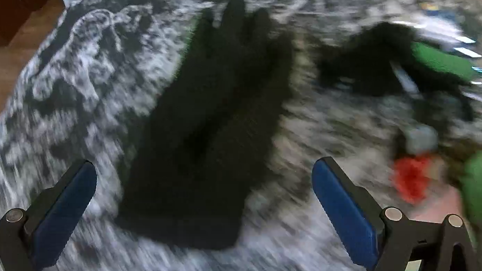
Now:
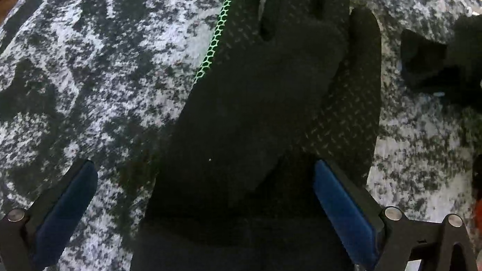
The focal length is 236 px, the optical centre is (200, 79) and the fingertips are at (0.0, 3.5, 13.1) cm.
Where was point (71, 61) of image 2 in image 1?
[93, 79]
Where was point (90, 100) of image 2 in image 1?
[105, 102]
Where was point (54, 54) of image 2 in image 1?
[80, 75]
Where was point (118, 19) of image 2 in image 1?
[123, 52]
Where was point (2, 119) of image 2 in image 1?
[43, 117]
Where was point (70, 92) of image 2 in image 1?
[93, 98]
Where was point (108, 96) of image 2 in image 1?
[117, 99]
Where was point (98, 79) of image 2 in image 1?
[110, 89]
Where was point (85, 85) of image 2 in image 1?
[103, 93]
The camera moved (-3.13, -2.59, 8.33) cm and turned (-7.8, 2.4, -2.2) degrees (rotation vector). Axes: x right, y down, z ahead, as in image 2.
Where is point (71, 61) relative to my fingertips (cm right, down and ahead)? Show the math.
Match in image 1: (93, 79)
Lens distortion: noticeable, but triangulation still works here
With the camera's turn undone = (93, 79) rotated by (7.8, -2.4, 2.2) degrees = (80, 42)
Parallax in y = 42 - 61 = -19 px
Pixels from centre = 42 - 79 = -37 px
Depth = (focal length * move down - pixels from centre * move ahead) / parallax = (236 * (-2.59) - (-37) * 8.33) / (-19) = (-611.24 - (-308.21)) / (-19) = -303.03 / (-19) = 15.9 cm
Right of the camera: about -9.8 cm
Down from the camera: about -1.4 cm
Offset = (right, down, depth) - fingertips = (-9.8, -1.4, 15.9) - (0.0, 3.5, 13.1) = (-9.8, -4.9, 2.8) cm
Would closing now pinch that exact spot? no
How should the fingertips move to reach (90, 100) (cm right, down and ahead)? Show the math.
Match in image 1: (105, 102)
Lens distortion: small
With the camera's turn undone = (105, 102) rotated by (7.8, -2.4, 2.2) degrees = (93, 66)
Parallax in y = 66 - 100 = -34 px
Pixels from centre = 66 - 79 = -13 px
Depth = (focal length * move down - pixels from centre * move ahead) / parallax = (236 * (-2.59) - (-13) * 8.33) / (-34) = (-611.24 - (-108.29)) / (-34) = -502.95 / (-34) = 14.8 cm
Right of the camera: about -7.6 cm
Down from the camera: about 1.4 cm
Offset = (right, down, depth) - fingertips = (-7.6, 1.4, 14.8) - (0.0, 3.5, 13.1) = (-7.6, -2.1, 1.7) cm
Would closing now pinch that exact spot? no
